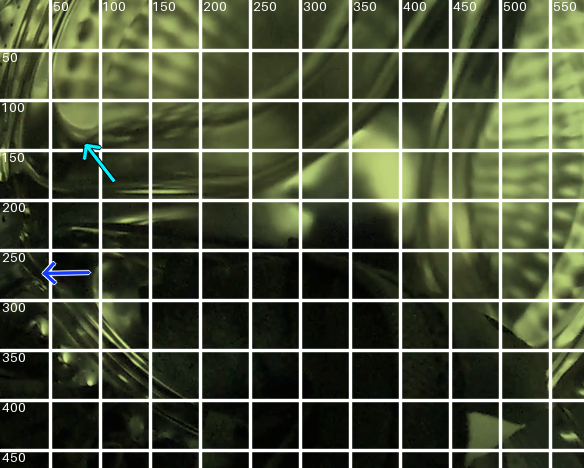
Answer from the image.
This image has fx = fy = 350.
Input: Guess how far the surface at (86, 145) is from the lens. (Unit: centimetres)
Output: About 22.3 centimetres
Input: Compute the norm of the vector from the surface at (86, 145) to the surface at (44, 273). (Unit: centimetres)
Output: About 11.1 centimetres
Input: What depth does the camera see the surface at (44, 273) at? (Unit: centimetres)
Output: About 25.6 centimetres
